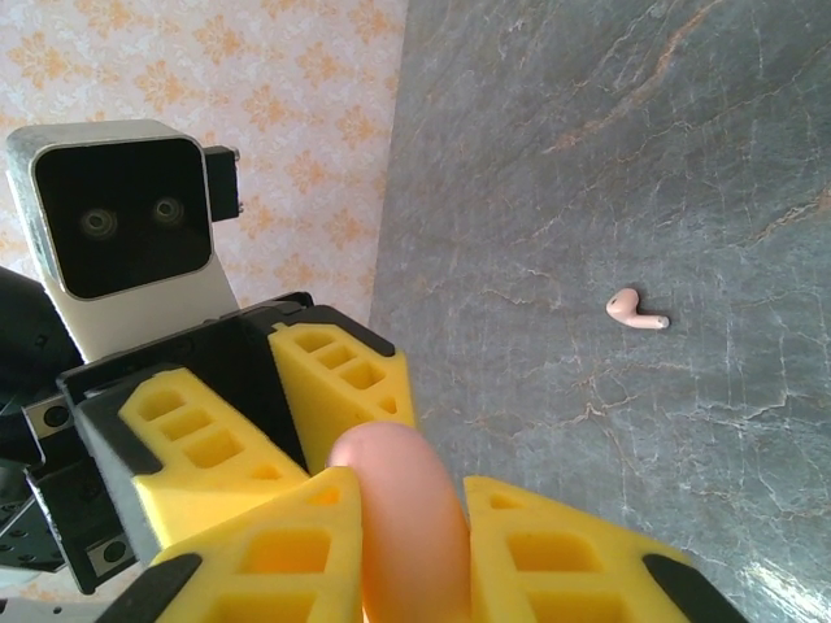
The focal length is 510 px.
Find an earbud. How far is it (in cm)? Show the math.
Location: (621, 308)
Edge pixels: (614, 296), (653, 329)
Size in the image = √((653 - 614)² + (329 - 296)²) = 51 px
Physical size ≈ 2.4 cm
Depth = focal length × physical size / size in the image = 510 × 2.4 / 51 = 24.0 cm
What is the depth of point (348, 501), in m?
0.078
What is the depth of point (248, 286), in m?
0.709
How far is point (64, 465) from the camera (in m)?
0.141
